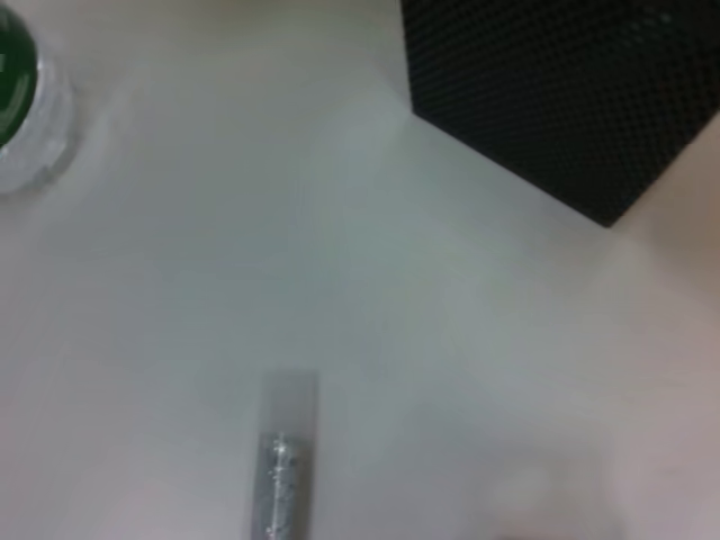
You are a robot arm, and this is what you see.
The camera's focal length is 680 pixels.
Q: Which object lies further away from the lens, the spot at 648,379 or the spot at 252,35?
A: spot at 252,35
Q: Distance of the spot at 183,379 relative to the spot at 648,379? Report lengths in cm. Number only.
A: 13.5
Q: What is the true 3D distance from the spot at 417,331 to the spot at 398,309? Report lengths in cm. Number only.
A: 0.9
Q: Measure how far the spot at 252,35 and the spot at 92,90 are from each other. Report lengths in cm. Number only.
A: 5.6
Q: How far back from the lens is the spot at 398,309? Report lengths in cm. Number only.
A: 20.4
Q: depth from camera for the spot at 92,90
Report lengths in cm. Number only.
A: 22.8
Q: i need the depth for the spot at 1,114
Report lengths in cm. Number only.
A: 18.6
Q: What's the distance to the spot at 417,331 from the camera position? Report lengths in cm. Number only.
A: 20.2
